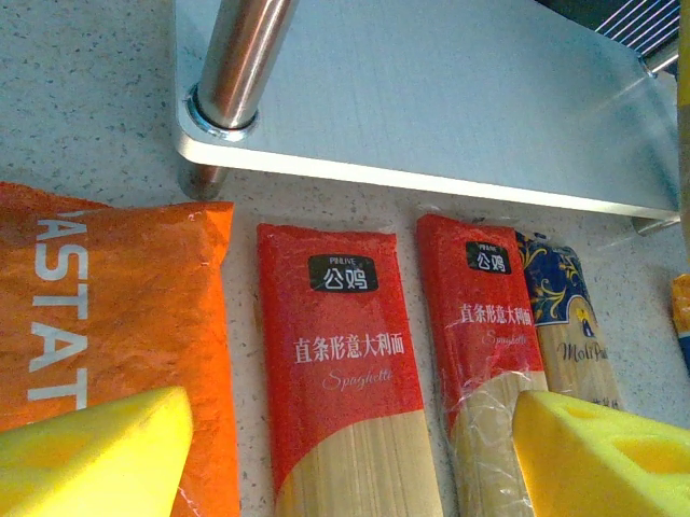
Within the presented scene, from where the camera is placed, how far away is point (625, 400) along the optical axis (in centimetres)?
34.0

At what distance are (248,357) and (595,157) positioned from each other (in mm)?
299

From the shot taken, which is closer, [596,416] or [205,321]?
[596,416]

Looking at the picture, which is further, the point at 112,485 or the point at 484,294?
the point at 484,294

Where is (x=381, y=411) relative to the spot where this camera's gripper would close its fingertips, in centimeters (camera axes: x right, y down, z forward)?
(1.7, 4.2, 11.5)

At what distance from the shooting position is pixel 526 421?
0.282ft

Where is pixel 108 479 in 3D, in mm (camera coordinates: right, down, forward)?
(-37, 34, 64)

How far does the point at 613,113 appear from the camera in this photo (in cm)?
37.0

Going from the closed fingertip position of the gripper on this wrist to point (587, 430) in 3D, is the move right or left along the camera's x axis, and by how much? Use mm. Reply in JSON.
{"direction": "right", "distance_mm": 39}

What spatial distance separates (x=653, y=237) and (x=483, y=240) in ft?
1.010

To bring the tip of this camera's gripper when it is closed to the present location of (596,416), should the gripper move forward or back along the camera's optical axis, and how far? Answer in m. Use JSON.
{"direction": "back", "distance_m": 0.018}

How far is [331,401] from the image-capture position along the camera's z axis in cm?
19.9

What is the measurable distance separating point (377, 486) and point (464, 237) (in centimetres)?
15.9

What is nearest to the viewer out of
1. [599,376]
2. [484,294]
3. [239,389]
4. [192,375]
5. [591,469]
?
[591,469]

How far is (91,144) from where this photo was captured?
0.214 metres

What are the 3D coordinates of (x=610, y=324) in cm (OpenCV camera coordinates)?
(23.5, 5.9, 36.8)

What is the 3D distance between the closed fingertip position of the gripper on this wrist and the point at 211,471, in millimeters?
89

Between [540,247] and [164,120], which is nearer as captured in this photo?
[164,120]

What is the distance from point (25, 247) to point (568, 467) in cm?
16.6

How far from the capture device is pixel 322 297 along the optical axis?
21.5 cm

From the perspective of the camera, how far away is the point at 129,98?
233 mm

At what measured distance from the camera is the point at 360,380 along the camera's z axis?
20.8cm

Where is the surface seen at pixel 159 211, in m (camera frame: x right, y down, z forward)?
(-0.082, -0.020, 0.183)

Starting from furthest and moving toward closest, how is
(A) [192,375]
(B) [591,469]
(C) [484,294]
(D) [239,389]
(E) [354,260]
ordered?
(C) [484,294] > (E) [354,260] > (D) [239,389] > (A) [192,375] > (B) [591,469]

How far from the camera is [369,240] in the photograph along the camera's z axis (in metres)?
0.243

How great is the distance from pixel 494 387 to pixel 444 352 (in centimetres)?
3.4

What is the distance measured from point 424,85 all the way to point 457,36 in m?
0.069
